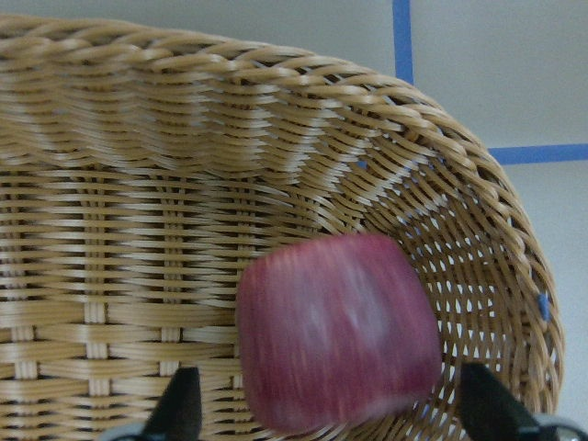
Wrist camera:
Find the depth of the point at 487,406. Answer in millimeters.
I'd say 123 mm.
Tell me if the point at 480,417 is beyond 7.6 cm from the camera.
yes
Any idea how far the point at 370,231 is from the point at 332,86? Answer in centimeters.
That's roughly 9.1 cm.
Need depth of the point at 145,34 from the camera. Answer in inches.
That's 5.5 in.
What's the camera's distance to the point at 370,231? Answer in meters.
About 0.225 m.
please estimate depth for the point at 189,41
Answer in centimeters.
Around 14.4 cm.
